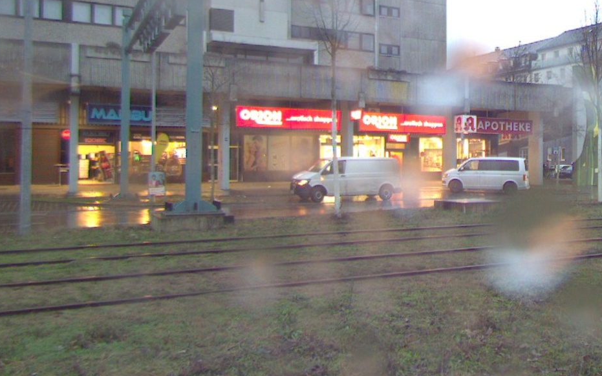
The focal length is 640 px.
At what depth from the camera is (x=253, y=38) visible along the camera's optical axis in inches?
1590

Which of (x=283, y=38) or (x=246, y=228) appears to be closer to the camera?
(x=246, y=228)

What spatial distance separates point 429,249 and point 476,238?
5.88ft

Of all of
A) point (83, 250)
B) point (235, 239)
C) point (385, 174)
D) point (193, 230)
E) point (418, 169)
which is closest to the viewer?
point (83, 250)

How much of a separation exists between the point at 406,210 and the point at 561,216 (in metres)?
4.00

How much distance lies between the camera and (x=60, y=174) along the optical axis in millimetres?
38195

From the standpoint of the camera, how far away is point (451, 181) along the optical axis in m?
34.3

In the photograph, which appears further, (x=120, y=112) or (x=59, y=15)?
(x=59, y=15)

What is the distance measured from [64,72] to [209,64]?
7155 mm

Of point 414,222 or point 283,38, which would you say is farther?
point 283,38

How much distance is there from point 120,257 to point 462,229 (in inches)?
228

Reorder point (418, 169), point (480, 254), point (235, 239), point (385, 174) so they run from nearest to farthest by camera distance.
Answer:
point (480, 254) → point (235, 239) → point (385, 174) → point (418, 169)

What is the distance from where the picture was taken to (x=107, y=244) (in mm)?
10662

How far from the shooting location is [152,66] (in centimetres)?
3245

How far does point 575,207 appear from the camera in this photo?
16.7m

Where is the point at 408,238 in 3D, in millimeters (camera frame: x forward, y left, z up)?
(10961, -1875, -843)

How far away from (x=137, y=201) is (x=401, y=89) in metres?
17.1

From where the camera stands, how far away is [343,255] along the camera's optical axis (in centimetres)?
894

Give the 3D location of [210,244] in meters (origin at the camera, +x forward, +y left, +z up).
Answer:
(10.22, 1.32, -0.81)

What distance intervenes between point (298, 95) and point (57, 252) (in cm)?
3277

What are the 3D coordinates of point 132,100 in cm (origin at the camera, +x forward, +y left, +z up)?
(3385, 816, 425)

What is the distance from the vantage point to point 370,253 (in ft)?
29.4

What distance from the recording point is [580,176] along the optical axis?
42.4 m
